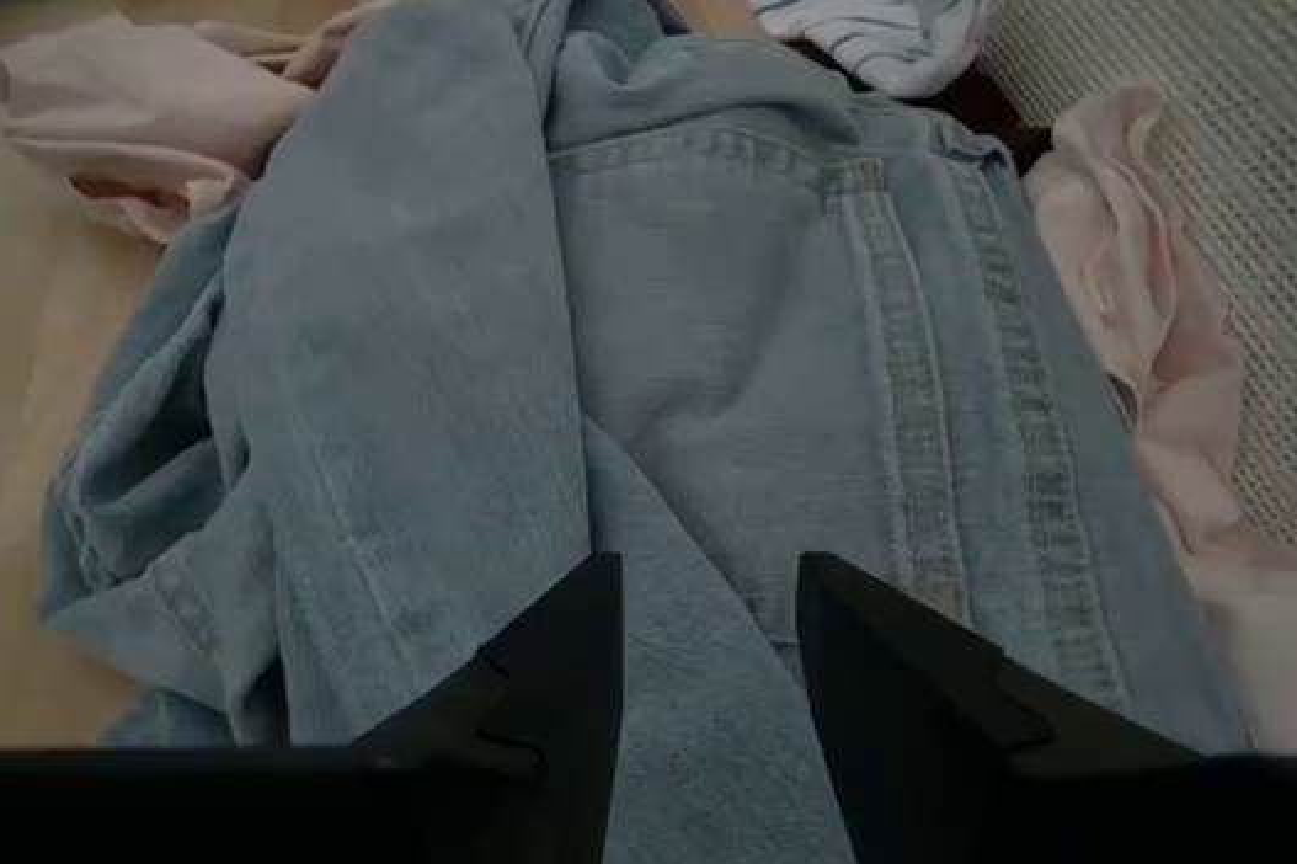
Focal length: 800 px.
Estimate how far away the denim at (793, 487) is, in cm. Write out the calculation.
True size: about 30.2 cm
Edges: (144, 305), (1191, 599)
Size in the image = sqrt((1191 - 144)^2 + (599 - 305)^2) = 1087 px
Distance = focal length * true size / size in the image = 800 * 30.2 / 1087 = 22.2 cm
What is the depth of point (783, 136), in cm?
22.3
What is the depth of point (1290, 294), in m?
0.192
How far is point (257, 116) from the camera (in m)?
0.290
